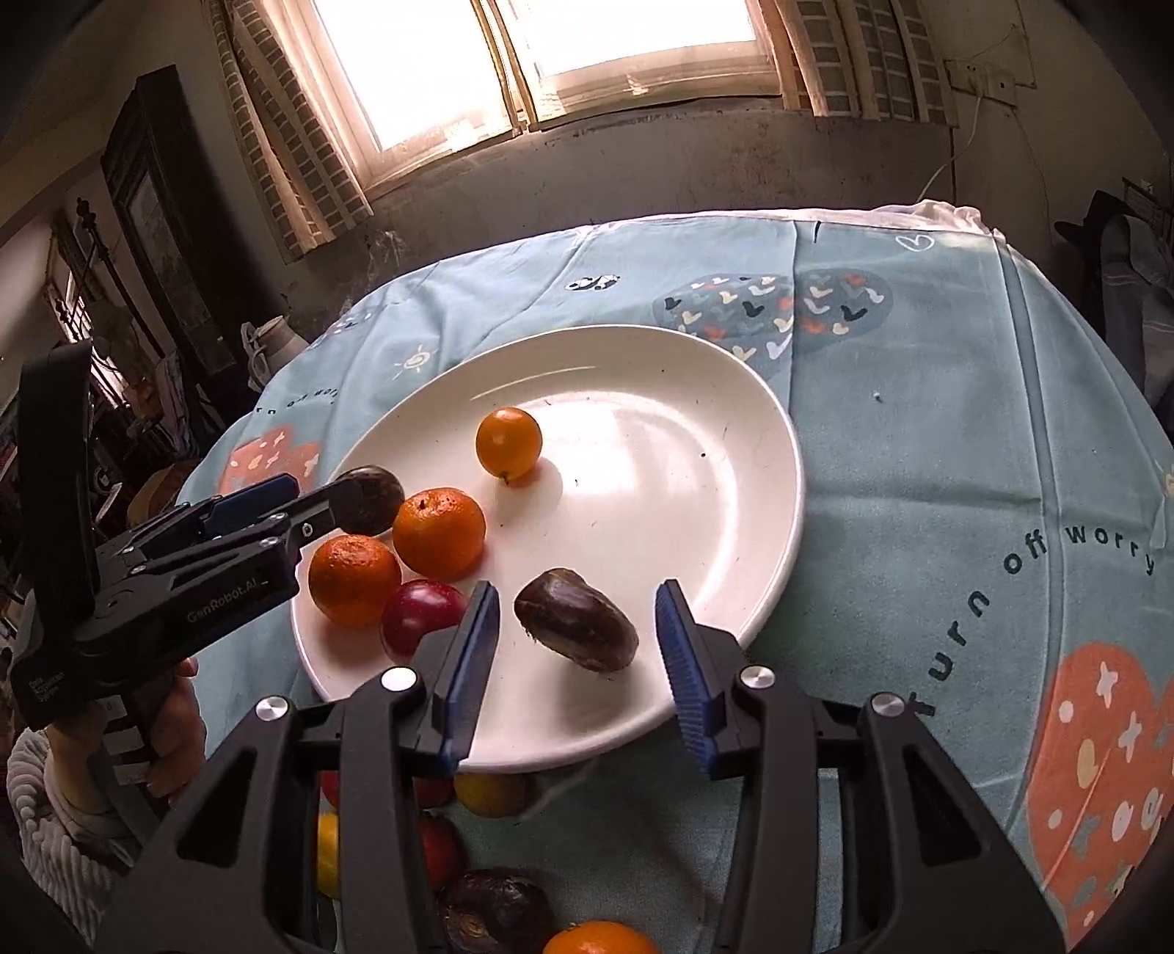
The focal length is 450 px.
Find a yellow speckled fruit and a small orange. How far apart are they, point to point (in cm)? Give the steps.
Yellow speckled fruit: at (491, 796), depth ≈ 12.4 cm
Small orange: at (438, 531), depth ≈ 19.1 cm
Offset in the image plane ≈ 9.1 cm
Depth offset = 19.1 − 12.4 = 6.7 cm
Straight-line distance = √(offset in the image plane² + depth offset²) = √(9.1² + 6.7²) = 11.3 cm
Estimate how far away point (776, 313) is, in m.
0.253
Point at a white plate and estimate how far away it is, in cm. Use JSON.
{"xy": [670, 465], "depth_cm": 21.8}
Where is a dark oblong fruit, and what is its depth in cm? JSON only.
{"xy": [560, 610], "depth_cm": 11.7}
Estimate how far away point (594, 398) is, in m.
0.266
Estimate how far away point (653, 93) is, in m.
0.643
